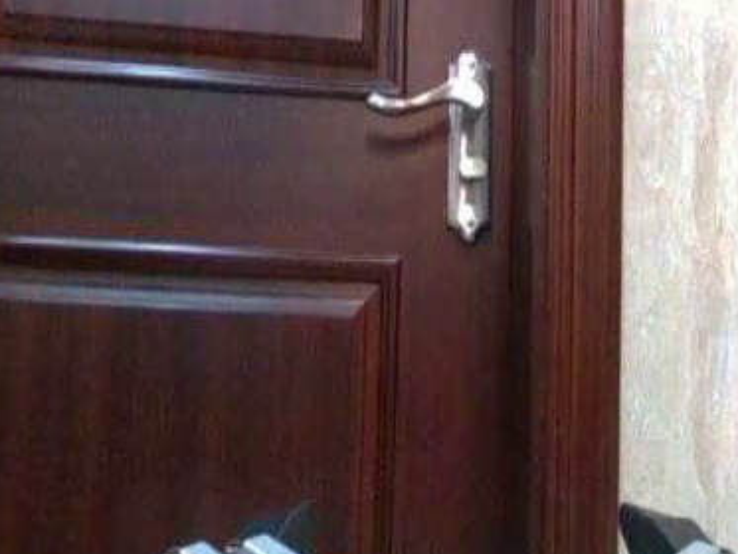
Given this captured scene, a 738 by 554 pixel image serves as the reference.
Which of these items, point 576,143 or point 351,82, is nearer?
point 576,143

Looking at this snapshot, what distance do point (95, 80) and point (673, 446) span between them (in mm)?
611

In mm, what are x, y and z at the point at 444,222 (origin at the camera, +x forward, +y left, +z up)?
(654, -78, 42)

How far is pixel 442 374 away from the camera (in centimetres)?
64.3

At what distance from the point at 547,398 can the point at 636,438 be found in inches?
3.33

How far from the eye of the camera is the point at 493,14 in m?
0.669

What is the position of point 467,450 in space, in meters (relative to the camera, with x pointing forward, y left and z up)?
(0.637, -0.100, -0.130)

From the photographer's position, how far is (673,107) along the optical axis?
56.2 cm

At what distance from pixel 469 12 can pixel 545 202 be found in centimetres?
19.9

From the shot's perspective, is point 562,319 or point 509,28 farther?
point 509,28

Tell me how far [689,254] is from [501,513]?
259 mm

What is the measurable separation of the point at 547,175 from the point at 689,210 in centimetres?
13.3

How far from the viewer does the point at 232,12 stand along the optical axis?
2.227 ft

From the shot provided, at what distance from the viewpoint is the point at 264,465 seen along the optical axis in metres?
0.644

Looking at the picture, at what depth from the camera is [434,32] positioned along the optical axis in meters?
0.671

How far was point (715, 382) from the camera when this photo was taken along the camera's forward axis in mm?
542

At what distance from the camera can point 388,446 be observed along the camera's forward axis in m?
0.641

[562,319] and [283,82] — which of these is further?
[283,82]

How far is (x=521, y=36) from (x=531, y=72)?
46 millimetres

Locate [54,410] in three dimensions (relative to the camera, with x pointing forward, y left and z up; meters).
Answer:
(0.650, 0.301, -0.097)

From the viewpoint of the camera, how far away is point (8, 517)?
2.112 feet
